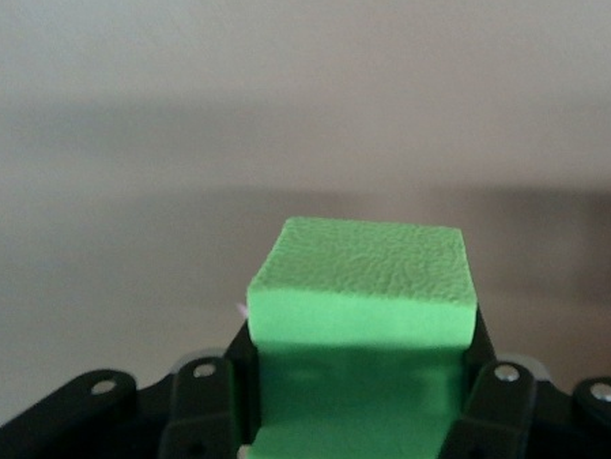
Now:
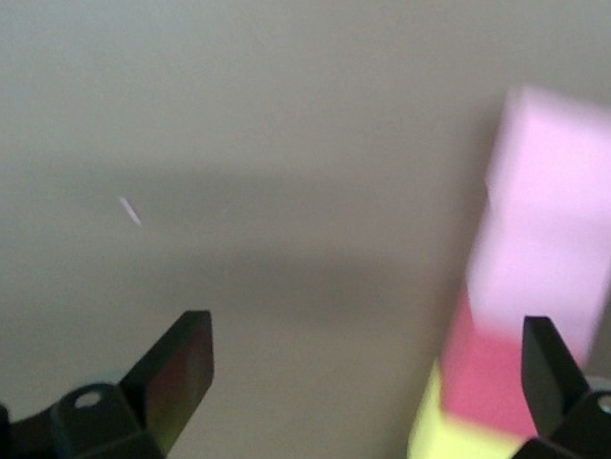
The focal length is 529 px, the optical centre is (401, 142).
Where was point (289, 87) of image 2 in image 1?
[413, 169]
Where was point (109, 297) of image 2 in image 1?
hidden
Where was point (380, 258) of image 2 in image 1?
[529, 339]
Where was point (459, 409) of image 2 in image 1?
out of view
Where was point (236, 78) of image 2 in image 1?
[350, 164]
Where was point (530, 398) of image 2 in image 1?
on the gripper
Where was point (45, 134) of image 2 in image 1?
[135, 243]
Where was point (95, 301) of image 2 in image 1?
hidden
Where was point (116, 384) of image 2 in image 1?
on the gripper
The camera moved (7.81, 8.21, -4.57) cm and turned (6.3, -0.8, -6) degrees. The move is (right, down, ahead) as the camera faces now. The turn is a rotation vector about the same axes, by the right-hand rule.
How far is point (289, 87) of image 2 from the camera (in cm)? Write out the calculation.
Same point in image 1: (413, 169)
Lens distortion: small
Corrected for the turn = (413, 169) rotated by (-6.3, 0.8, 6) degrees = (415, 229)
Disparity in y = 229 - 87 = 142 px
Pixels from centre = 229 - 142 = 87 px
Depth = (focal length * move down - pixels from centre * move ahead) / disparity = (529 * 8.21 - 87 * (-4.57)) / 142 = (4343.09 - (-397.59)) / 142 = 4740.68 / 142 = 33.4 cm
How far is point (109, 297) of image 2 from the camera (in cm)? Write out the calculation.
Same point in image 1: hidden, so can't triangulate
Depth by eye ~ 35.4 cm
